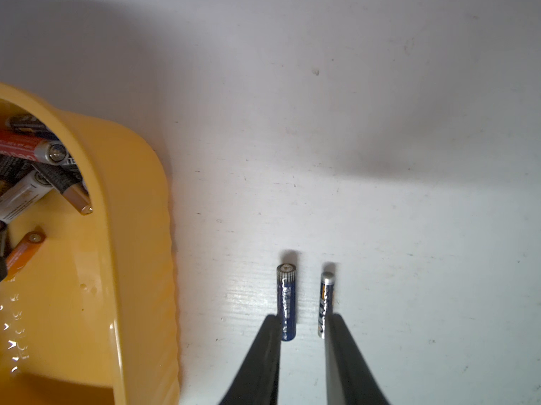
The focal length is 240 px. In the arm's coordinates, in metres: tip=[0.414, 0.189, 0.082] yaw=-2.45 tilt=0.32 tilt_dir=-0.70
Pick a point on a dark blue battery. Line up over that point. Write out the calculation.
Dark blue battery: at (286, 271)
Where the gripper would land: (306, 255)
Offset right in the image ~ -0.012 m
Offset up in the image ~ -0.007 m
Image right, in the arm's axes = (cos(yaw), sin(yaw)) = (cos(-2.45), sin(-2.45)) = (-0.770, -0.638)
Image up, in the arm's axes = (-sin(yaw), cos(yaw)) = (0.638, -0.770)
Move = offset right * image right + offset up * image up = -0.012 * (-0.770, -0.638) + (-0.007) * (0.638, -0.770) = (0.005, 0.013) m
Goal = tip + move = (0.414, 0.189) + (0.005, 0.013) = (0.419, 0.202) m
Distance to move = sqrt(0.005**2 + 0.013**2) = 0.014 m
Lined up before the move (within 0.02 m)? 0.014 < 0.02, so yes
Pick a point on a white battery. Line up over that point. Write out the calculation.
White battery: at (28, 191)
Where the gripper would land: (306, 255)
Offset right in the image ~ -0.177 m
Offset up in the image ~ 0.042 m
Image right, in the arm's axes = (cos(yaw), sin(yaw)) = (cos(-2.45), sin(-2.45)) = (-0.770, -0.638)
Image up, in the arm's axes = (-sin(yaw), cos(yaw)) = (0.638, -0.770)
Move = offset right * image right + offset up * image up = -0.177 * (-0.770, -0.638) + 0.042 * (0.638, -0.770) = (0.163, 0.081) m
Goal = tip + move = (0.414, 0.189) + (0.163, 0.081) = (0.577, 0.270) m
Distance to move = sqrt(0.163**2 + 0.081**2) = 0.182 m
Lined up before the move (within 0.02 m)? 0.182 >= 0.02, so no
